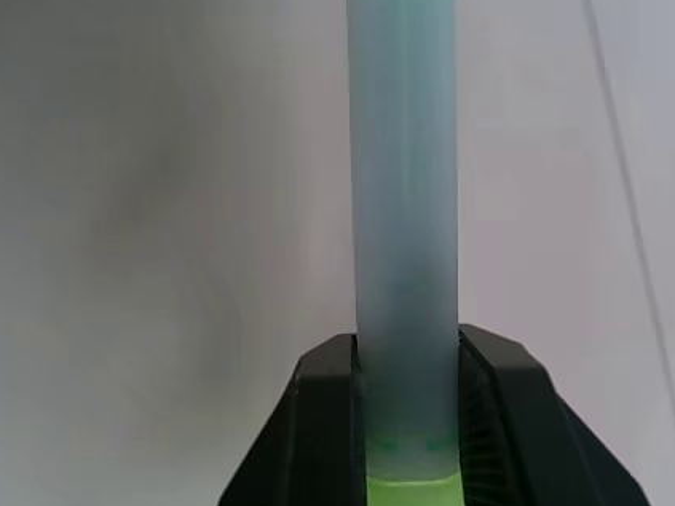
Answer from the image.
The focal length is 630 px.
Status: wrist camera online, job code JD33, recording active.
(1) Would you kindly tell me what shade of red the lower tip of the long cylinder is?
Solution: The lower tip of the cylinder isn't red; it is bright green.
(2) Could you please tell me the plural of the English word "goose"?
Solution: Geese
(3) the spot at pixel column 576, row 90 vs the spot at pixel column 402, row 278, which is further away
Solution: the spot at pixel column 576, row 90
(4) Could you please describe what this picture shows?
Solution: A long, pale blue-green cylinder with a bright green lower end sits between two black gripper fingers, in front of a plain grey and whitish background.
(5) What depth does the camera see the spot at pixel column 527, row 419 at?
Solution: about 6.7 centimeters
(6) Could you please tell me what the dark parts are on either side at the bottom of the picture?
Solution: Black gripper fingers
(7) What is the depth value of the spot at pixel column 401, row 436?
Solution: about 8.7 centimeters
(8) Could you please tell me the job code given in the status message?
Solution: The job code is JD33.
